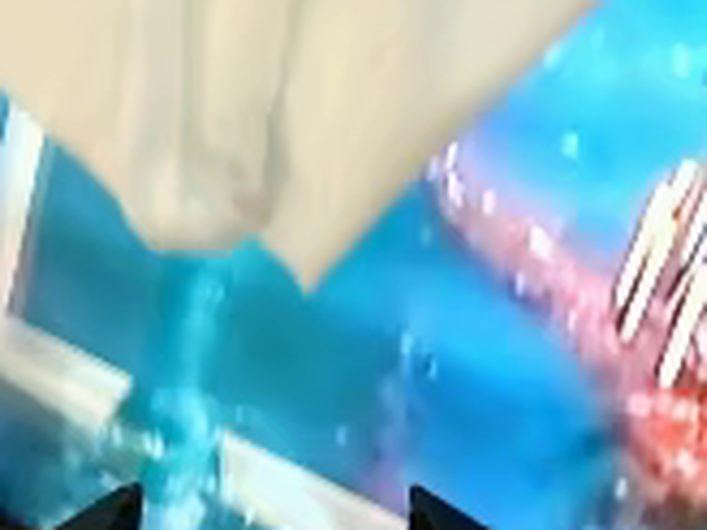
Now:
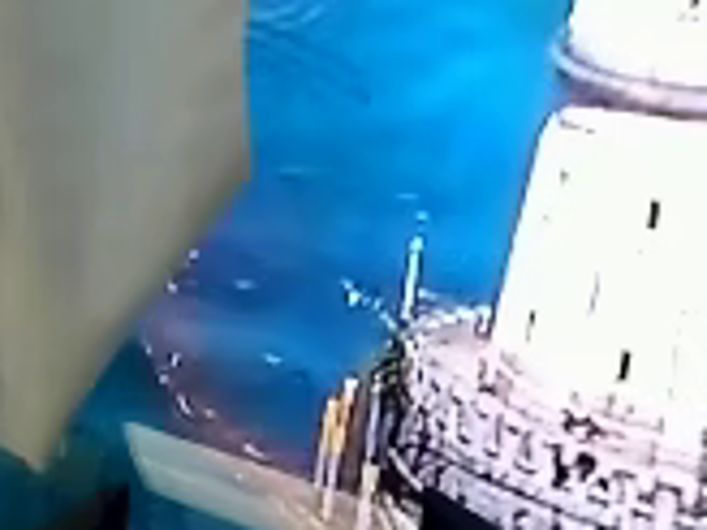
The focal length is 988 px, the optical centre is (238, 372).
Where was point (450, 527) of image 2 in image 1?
on the gripper
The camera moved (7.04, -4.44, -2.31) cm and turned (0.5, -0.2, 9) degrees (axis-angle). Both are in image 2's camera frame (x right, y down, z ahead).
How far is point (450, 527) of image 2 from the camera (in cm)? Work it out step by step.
Match in image 1: it moves with the camera, so can't triangulate
Estimated depth: about 14.6 cm
